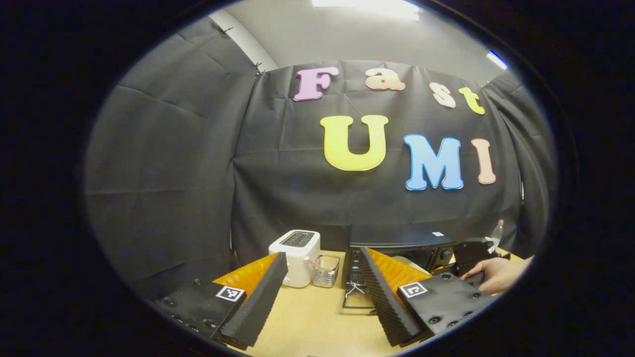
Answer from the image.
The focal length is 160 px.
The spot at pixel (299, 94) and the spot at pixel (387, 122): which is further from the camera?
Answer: the spot at pixel (299, 94)
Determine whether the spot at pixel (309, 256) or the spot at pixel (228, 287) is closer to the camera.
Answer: the spot at pixel (228, 287)
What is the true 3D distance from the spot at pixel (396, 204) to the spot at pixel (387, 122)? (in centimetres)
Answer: 48.4cm
